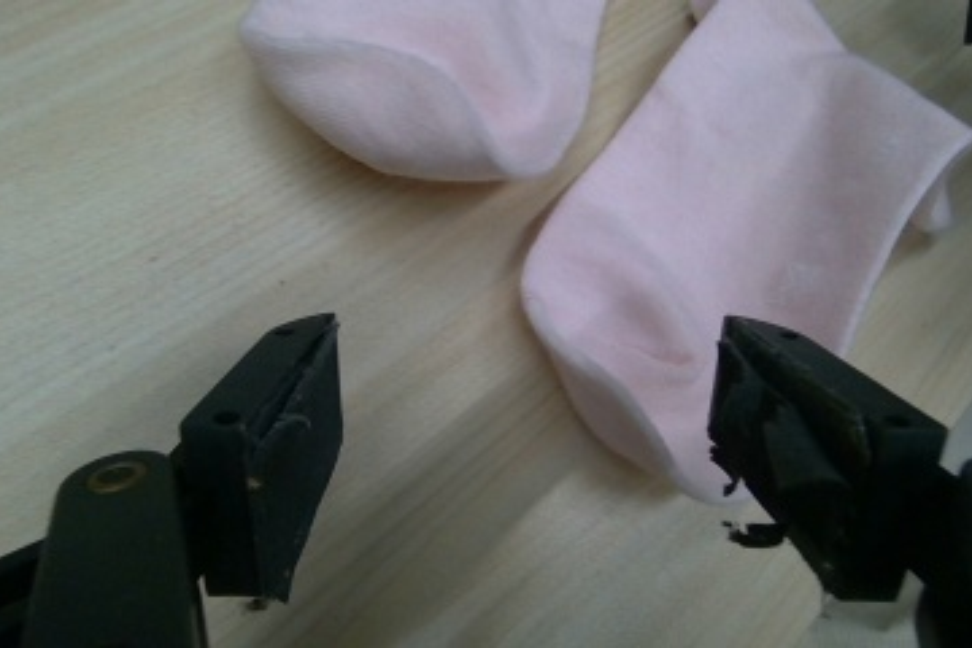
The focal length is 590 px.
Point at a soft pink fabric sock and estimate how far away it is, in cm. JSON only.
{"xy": [773, 163], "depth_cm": 15.9}
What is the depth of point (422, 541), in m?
0.117
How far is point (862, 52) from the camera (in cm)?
19.2
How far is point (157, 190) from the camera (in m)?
0.121
